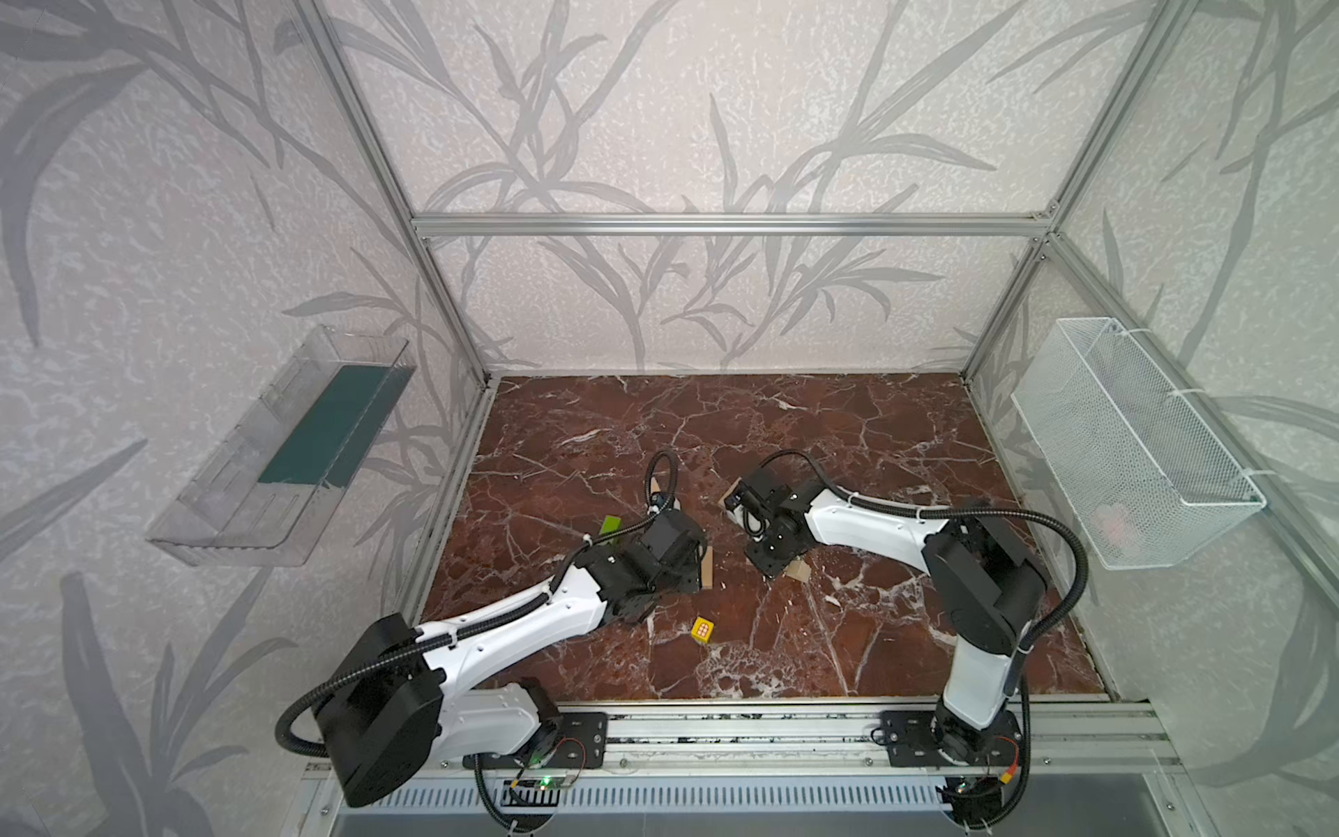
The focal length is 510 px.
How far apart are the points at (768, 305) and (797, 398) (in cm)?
22.5
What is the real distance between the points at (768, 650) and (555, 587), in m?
0.447
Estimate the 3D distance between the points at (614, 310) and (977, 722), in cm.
96.7
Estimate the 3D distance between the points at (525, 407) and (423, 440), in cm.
21.9
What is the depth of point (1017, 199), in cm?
95.4
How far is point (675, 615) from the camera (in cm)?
87.3
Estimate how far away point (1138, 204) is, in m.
0.810
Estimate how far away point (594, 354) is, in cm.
124.6
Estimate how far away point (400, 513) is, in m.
0.970
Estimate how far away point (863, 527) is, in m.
0.596
